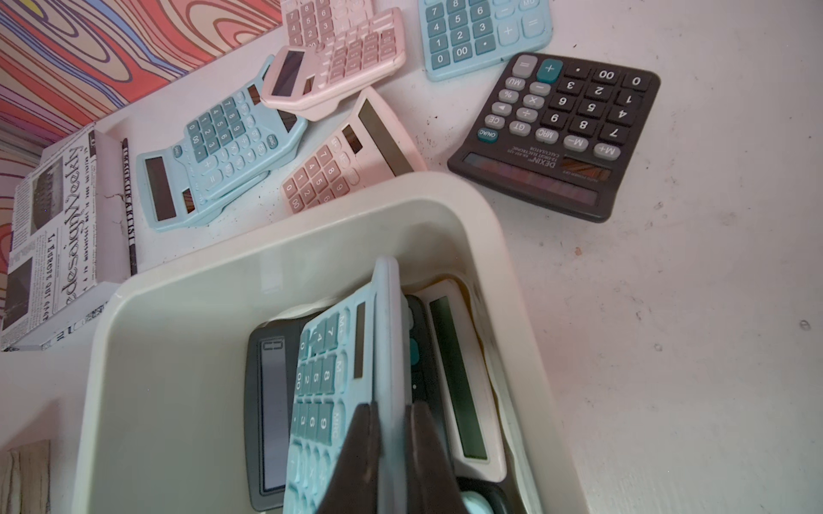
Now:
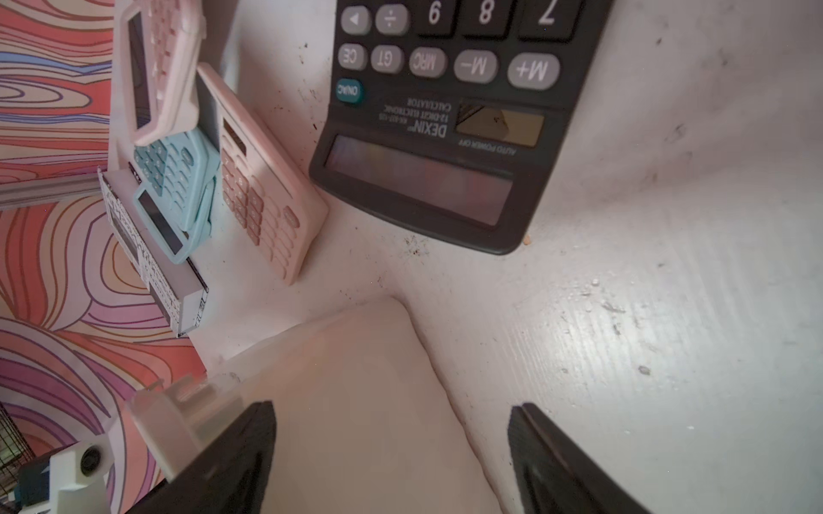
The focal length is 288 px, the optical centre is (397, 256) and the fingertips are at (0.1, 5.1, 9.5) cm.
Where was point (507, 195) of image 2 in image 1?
[596, 197]
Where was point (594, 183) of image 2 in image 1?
[621, 223]
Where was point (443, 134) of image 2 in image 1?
[552, 166]
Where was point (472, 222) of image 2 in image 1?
[578, 201]
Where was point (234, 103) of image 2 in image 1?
[387, 114]
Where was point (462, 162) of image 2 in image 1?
[566, 180]
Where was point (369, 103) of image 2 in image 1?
[500, 144]
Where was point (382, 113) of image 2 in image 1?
[510, 149]
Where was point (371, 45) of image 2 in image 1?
[511, 120]
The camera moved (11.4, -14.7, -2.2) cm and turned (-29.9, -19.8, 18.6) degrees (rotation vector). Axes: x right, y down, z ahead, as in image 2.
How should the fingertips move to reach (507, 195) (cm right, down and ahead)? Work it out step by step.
In image 1: (596, 197)
Lens distortion: small
Without the rotation = (596, 197) rotated by (29.9, 19.8, -18.6) degrees = (893, -287)
Parallax in y = -287 − 195 = -482 px
Pixels from centre = -287 − 256 = -543 px
Depth = (focal length × move down − pixels from centre × move ahead) ÷ parallax = (288 × (-14.7) − (-543) × (-2.2)) ÷ (-482) = (-4233.6 − 1194.6) ÷ (-482) = -5428.2 ÷ (-482) = 11.3 cm
Right of the camera ≈ 4.3 cm
Down from the camera ≈ -2.2 cm
Offset = (right, down, depth) − fingertips = (4.3, -2.2, 11.3) − (0.1, 5.1, 9.5) = (4.2, -7.3, 1.8) cm
Would closing now pinch that exact spot? no
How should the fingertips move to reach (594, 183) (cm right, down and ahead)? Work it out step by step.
In image 1: (621, 223)
Lens distortion: small
Without the rotation = (621, 223) rotated by (29.9, 19.8, -18.6) degrees = (960, -248)
Parallax in y = -248 − 183 = -431 px
Pixels from centre = -248 − 256 = -504 px
Depth = (focal length × move down − pixels from centre × move ahead) ÷ parallax = (288 × (-14.7) − (-504) × (-2.2)) ÷ (-431) = (-4233.6 − 1108.8) ÷ (-431) = -5342.4 ÷ (-431) = 12.4 cm
Right of the camera = (x − centre x) × depth ÷ focal length = (594 − 397) × 12.4 ÷ 288 = 8.5 cm
Down from the camera = (y − centre y) × depth ÷ focal length = (183 − 256) × 12.4 ÷ 288 = -3.1 cm
Offset = (right, down, depth) − fingertips = (8.5, -3.1, 12.4) − (0.1, 5.1, 9.5) = (8.4, -8.2, 2.9) cm
Would closing now pinch that exact spot? no
